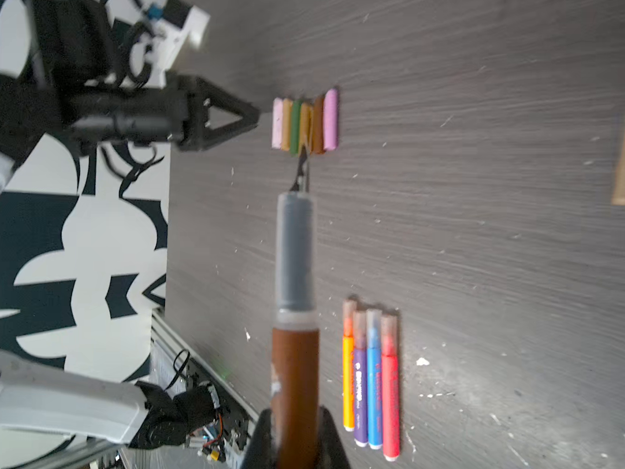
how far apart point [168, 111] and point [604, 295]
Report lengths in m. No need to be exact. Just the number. 0.38
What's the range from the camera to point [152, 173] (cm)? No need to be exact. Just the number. 70
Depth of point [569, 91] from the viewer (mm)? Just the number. 224
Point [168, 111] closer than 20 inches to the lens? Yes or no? yes
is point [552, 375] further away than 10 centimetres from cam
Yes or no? yes
